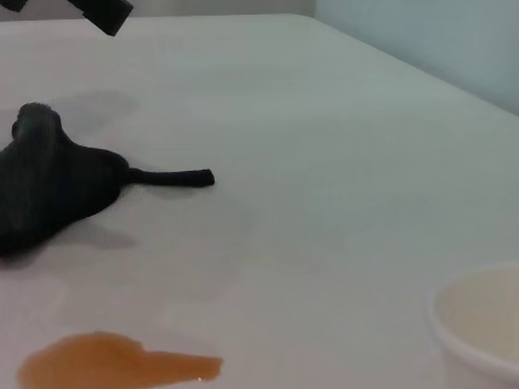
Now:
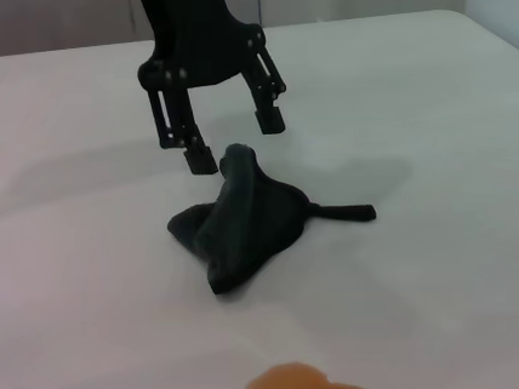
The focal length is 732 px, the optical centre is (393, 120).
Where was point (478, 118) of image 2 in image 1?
[332, 100]
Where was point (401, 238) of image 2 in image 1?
[245, 203]
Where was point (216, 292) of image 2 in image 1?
out of view
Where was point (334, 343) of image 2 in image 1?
[153, 308]
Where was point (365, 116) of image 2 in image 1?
[202, 96]
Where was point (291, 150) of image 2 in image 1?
[110, 129]
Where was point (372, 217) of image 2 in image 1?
[210, 183]
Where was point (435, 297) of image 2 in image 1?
[287, 258]
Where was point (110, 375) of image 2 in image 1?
out of view
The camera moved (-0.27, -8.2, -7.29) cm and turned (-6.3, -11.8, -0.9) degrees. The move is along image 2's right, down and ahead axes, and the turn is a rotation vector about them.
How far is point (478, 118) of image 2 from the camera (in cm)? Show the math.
Match in image 1: (332, 100)
Lens distortion: small
Corrected for the turn = (332, 100) rotated by (6.3, 11.8, 0.9) degrees = (485, 19)
Parallax in y = 19 - 118 = -99 px
Pixels from centre = 19 - 120 = -101 px
Depth = (focal length * move down - pixels from centre * move ahead) / parallax = (732 * (-8.2) - (-101) * (-7.29)) / (-99) = (-6002.4 - 736.29) / (-99) = -6738.69 / (-99) = 68.1 cm
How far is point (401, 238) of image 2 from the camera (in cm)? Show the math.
Match in image 1: (245, 203)
Lens distortion: small
Corrected for the turn = (245, 203) rotated by (6.3, 11.8, 0.9) degrees = (398, 120)
Parallax in y = 120 - 238 = -118 px
Pixels from centre = 120 - 120 = 0 px
Depth = (focal length * move down - pixels from centre * move ahead) / parallax = (732 * (-8.2) - 0 * (-7.29)) / (-118) = (-6002.4 - 0) / (-118) = -6002.4 / (-118) = 50.9 cm
